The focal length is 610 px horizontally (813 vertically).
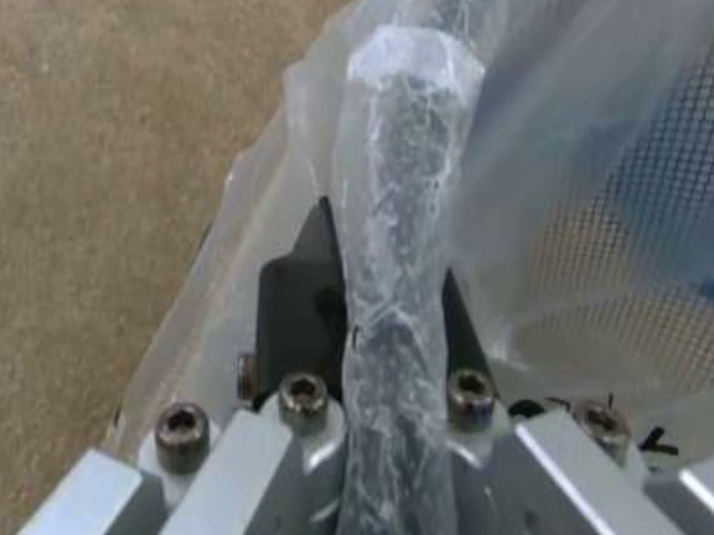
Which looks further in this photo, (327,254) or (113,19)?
(113,19)

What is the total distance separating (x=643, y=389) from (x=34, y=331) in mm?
325

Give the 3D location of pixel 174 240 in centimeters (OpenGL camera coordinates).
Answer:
(-12.6, 1.4, -40.3)

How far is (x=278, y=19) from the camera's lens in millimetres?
518

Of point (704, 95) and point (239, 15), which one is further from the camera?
point (239, 15)

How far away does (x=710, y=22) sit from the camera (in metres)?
0.178

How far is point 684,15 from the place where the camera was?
0.174 meters

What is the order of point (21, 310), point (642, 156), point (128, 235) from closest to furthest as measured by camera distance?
1. point (642, 156)
2. point (21, 310)
3. point (128, 235)

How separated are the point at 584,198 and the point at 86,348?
0.285 metres

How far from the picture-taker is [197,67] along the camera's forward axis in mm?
467

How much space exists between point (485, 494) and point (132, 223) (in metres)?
0.349

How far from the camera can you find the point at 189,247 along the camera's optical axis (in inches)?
15.91

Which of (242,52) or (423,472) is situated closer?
(423,472)

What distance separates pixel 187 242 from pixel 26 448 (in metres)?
0.142

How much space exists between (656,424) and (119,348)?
289 mm

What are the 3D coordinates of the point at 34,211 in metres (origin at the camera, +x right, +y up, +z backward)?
(-0.213, 0.028, -0.373)

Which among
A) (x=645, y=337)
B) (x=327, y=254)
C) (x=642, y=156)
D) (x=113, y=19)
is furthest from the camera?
(x=113, y=19)

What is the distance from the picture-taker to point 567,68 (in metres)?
0.176

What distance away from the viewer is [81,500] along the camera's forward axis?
0.076m

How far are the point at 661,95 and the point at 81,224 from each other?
335 mm

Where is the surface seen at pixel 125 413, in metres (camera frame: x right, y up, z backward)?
(-0.140, -0.066, -0.350)

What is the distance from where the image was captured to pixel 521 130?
0.187 metres

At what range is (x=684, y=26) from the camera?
0.177m
